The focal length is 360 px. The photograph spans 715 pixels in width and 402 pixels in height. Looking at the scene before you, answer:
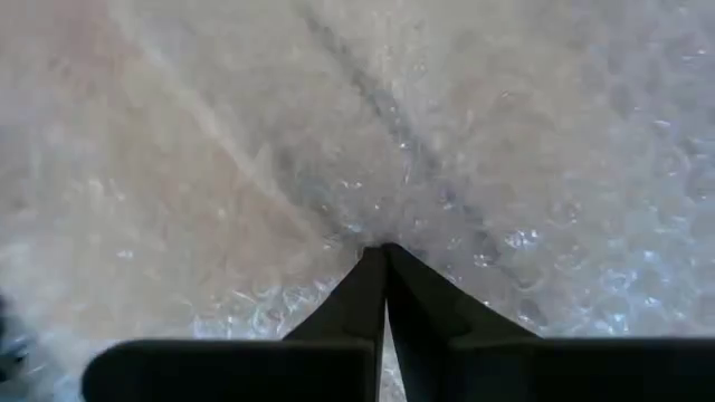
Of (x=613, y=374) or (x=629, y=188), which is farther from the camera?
(x=629, y=188)

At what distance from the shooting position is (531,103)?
88mm

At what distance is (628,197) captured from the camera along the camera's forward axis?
88 mm

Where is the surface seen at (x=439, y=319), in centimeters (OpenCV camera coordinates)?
(1.4, 2.1, 6.4)

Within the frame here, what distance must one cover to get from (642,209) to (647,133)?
0.061 feet

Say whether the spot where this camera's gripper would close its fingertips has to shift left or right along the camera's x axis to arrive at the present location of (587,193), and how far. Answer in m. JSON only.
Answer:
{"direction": "right", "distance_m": 0.046}

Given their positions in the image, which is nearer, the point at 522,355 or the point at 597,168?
the point at 522,355

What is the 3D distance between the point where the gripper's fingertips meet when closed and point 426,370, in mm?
42

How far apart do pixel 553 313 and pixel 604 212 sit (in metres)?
0.029

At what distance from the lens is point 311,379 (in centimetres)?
3.5

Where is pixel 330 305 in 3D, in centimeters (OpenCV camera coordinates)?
(-0.5, 1.9, 6.8)

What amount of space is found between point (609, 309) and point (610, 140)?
0.141 feet

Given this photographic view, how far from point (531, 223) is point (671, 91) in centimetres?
4.5

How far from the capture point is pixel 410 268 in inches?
3.36

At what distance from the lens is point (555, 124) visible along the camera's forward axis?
88mm

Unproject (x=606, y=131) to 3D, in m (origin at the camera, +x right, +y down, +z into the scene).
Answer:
(0.060, -0.017, 0.087)

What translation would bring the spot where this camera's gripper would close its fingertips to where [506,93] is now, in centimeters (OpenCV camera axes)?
(2.6, -4.5, -2.1)

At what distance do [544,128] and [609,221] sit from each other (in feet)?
0.093

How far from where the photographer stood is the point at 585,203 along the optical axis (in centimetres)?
8.9

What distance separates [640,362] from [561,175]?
0.063 metres

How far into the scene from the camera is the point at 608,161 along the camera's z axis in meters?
0.088

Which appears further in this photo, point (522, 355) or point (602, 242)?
point (602, 242)

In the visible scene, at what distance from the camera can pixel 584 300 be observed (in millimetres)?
92

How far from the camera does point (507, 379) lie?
41mm
